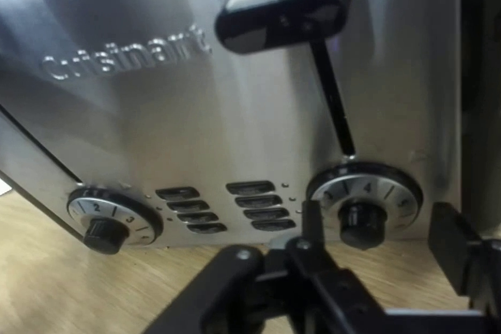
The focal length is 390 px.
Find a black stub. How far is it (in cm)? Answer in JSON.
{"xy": [363, 229], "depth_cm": 16.0}
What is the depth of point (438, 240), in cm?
16.2
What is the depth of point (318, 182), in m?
0.160
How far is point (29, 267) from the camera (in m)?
0.274
